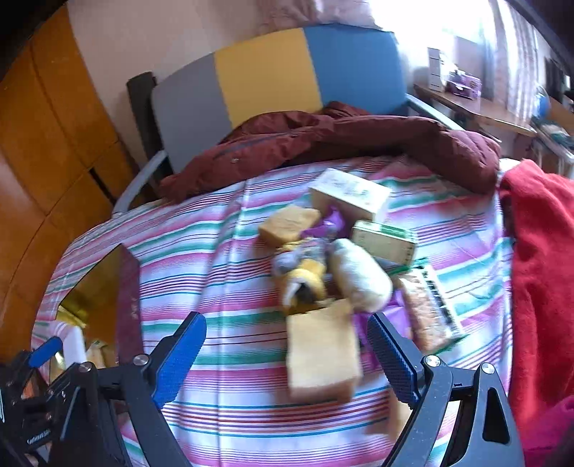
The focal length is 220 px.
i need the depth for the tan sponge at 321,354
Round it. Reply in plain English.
The camera is 16 cm from the tan sponge at 321,354.

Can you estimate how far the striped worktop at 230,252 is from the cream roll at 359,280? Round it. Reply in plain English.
About 18 cm, straight-line.

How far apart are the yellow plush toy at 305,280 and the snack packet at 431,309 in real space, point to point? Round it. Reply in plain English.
The distance is about 13 cm.

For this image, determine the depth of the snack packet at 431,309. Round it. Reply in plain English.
18 cm.

